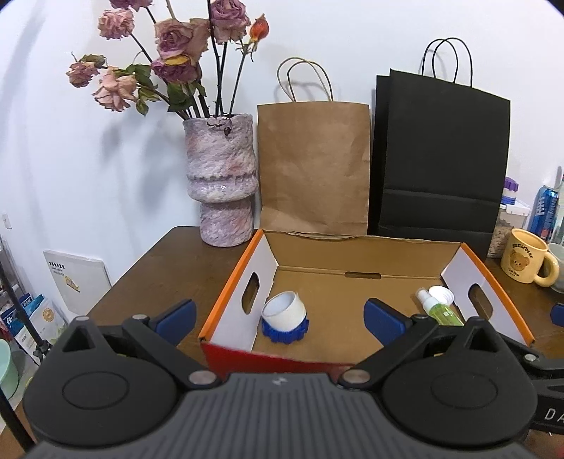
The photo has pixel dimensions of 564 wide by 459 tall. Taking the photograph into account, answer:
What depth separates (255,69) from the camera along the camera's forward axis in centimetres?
45.0

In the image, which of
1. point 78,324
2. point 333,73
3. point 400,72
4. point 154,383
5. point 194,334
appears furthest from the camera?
point 333,73

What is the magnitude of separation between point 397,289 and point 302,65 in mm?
441

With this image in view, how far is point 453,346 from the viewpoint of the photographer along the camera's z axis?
66 millimetres

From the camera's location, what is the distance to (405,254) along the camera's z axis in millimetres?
378

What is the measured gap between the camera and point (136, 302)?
344 millimetres

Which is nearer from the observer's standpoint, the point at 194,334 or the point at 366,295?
the point at 194,334

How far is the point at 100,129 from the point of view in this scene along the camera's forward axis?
541 millimetres

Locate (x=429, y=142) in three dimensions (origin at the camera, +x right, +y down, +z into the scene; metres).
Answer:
(0.245, -0.153, 0.363)

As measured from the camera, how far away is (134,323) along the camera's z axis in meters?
0.084

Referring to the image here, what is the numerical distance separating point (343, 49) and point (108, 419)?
56.8 centimetres

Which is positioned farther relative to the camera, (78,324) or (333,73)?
(333,73)

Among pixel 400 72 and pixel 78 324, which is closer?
pixel 78 324

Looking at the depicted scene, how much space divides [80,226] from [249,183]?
2.145ft

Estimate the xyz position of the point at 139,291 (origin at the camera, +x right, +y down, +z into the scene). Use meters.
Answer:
(-0.223, 0.088, 0.368)

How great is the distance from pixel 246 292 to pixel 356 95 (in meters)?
0.414

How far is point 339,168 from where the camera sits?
1.465 feet

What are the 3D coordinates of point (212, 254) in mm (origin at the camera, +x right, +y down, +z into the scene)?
(-128, 34, 479)

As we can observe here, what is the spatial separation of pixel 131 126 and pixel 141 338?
635 millimetres

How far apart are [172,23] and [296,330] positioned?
419 millimetres

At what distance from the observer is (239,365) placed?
203mm

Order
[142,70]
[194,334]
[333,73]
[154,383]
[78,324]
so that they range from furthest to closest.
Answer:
[333,73]
[142,70]
[194,334]
[78,324]
[154,383]

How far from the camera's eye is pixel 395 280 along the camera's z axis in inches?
15.33
